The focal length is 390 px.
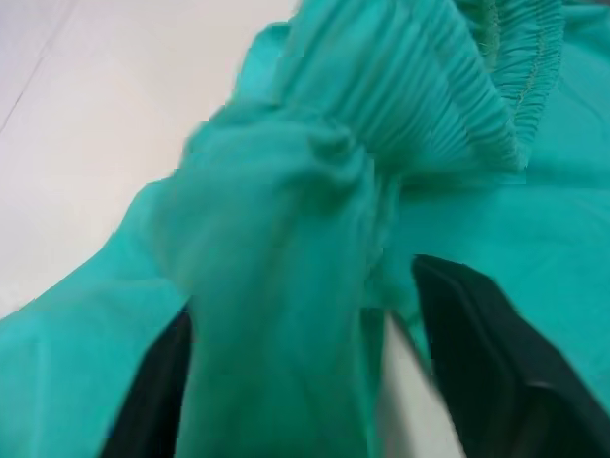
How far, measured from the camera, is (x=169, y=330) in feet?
0.268

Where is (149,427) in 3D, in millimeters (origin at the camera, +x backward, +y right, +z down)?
(-63, -25, 32)

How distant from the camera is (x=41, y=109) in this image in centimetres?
27.7

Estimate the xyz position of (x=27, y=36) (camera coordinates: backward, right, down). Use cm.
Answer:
(-34.9, -24.9, -17.3)

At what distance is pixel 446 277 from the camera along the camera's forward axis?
80mm

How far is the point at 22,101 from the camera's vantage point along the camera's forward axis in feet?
0.945

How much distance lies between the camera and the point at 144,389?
7.0 cm

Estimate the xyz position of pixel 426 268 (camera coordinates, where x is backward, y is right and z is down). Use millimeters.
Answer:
(-86, 27, 9)

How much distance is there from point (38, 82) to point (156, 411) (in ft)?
1.074

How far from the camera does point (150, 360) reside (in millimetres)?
76

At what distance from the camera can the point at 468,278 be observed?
3.08 inches

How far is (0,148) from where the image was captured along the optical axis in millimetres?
259

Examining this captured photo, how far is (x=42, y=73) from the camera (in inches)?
12.03
